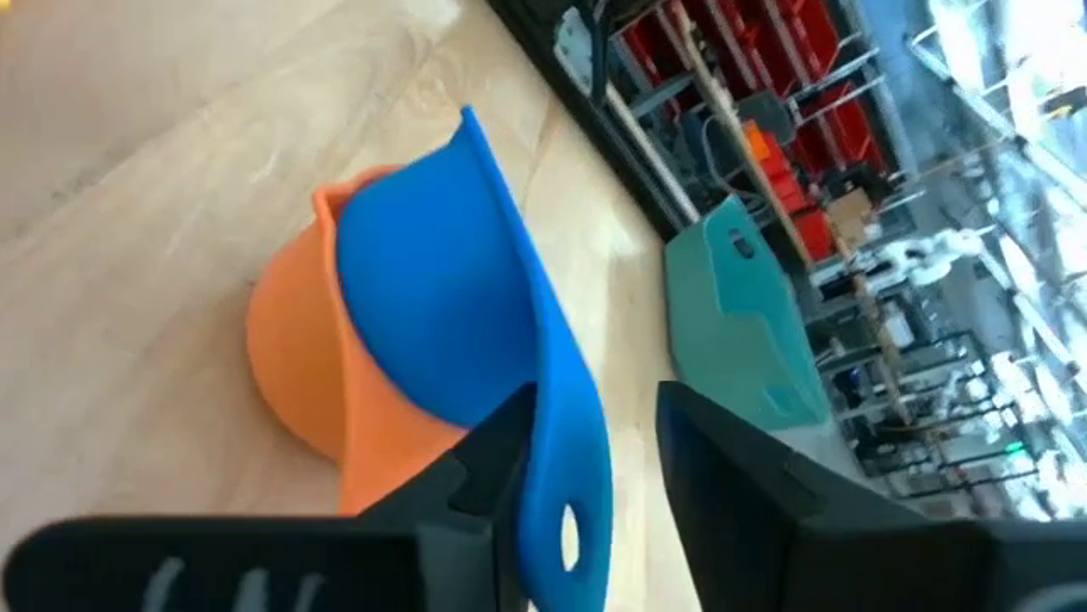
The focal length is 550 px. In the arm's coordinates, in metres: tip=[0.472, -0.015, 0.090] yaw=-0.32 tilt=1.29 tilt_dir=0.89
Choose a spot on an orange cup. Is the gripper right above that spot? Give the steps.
Orange cup: at (401, 436)
Spot straight below the gripper: (321, 524)
Error right in the image: about -0.016 m (as if seen from straight overhead; perspective puts the point's pixel right of the landing spot)
Error up in the image: about 0.000 m
Image right, in the arm's axes = (cos(yaw), sin(yaw)) = (cos(-0.32), sin(-0.32)) = (0.949, -0.315)
Image up, in the arm's axes = (-sin(yaw), cos(yaw)) = (0.315, 0.949)
Move = error right * image right + error up * image up = -0.016 * (0.949, -0.315) + 0.000 * (0.315, 0.949) = (-0.015, 0.005) m
Goal = tip + move = (0.472, -0.015) + (-0.015, 0.005) = (0.457, -0.010) m
Length of the move = sqrt((-0.015)^2 + 0.005^2) = 0.016 m
Lined up (within 0.02 m)? 0.016 < 0.02, so yes
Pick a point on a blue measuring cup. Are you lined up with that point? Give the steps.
Blue measuring cup: at (454, 313)
Spot straight below the gripper: (321, 524)
Error right in the image: about -0.026 m (as if seen from straight overhead; perspective puts the point's pixel right of the landing spot)
Error up in the image: about 0.015 m
Image right, in the arm's axes = (cos(yaw), sin(yaw)) = (cos(-0.32), sin(-0.32)) = (0.949, -0.315)
Image up, in the arm's axes = (-sin(yaw), cos(yaw)) = (0.315, 0.949)
Move = error right * image right + error up * image up = -0.026 * (0.949, -0.315) + 0.015 * (0.315, 0.949) = (-0.020, 0.022) m
Goal = tip + move = (0.472, -0.015) + (-0.020, 0.022) = (0.452, 0.007) m
Length of the move = sqrt((-0.020)^2 + 0.022^2) = 0.030 m
Lined up (within 0.02 m)? 0.030 >= 0.02, so no
